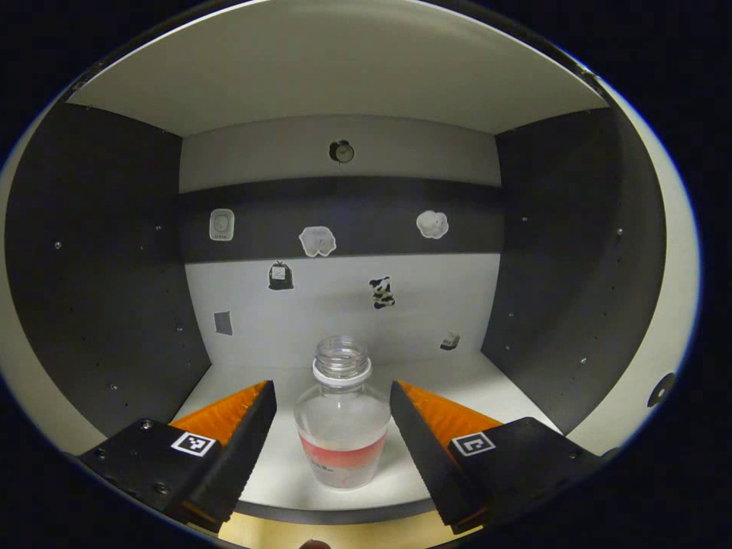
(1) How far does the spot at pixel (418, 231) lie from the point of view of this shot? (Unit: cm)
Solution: Its depth is about 33.0 centimeters.
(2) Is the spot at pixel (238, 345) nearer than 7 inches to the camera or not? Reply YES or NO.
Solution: NO
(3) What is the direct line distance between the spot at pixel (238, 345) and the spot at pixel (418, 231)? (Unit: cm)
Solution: I get 34.8 centimeters.
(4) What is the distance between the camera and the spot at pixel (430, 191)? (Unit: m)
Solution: Looks like 0.316 meters.
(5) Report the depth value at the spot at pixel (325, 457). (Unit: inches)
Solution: Roughly 4.3 inches.
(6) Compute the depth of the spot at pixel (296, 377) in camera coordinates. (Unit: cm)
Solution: I'd estimate 34.5 centimeters.
